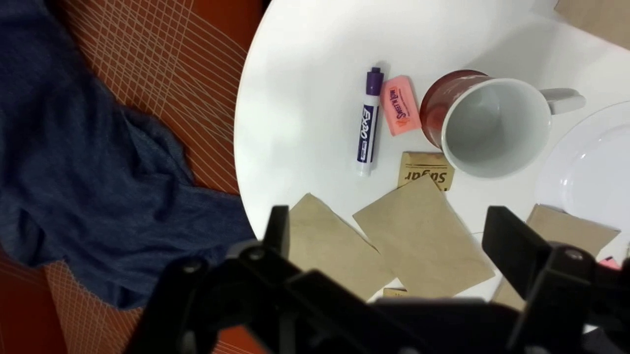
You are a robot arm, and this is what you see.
**wondering how long the pink packet located at (399, 106) is
A: 61 mm
B: 127 mm**
A

**how wide is the pink packet located at (399, 106), more than 20 mm?
A: Yes
B: No**
A

**The marker located at (375, 75) or the navy cloth located at (106, 209): which one is farther away from the camera?
A: the navy cloth
B: the marker**
A

